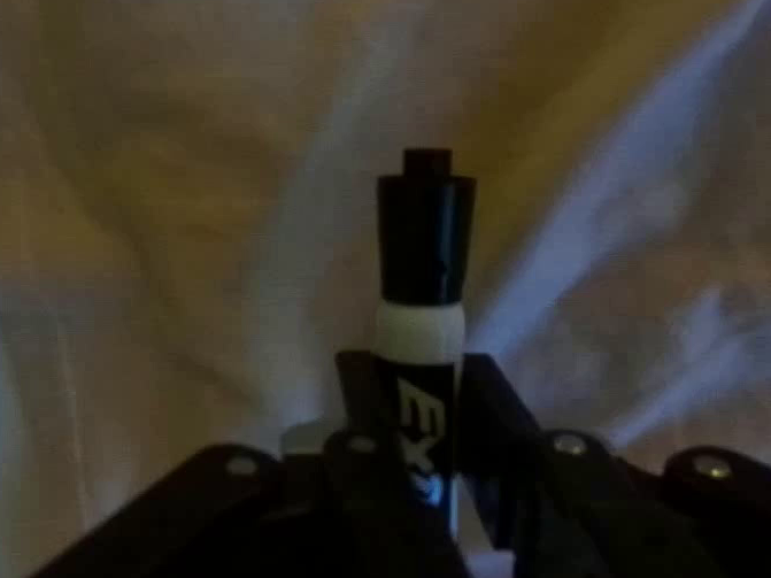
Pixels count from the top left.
**I'm about to grab the black cap. How wide is it?**
0.6 inches

**How long is the black cap?**
1.1 inches

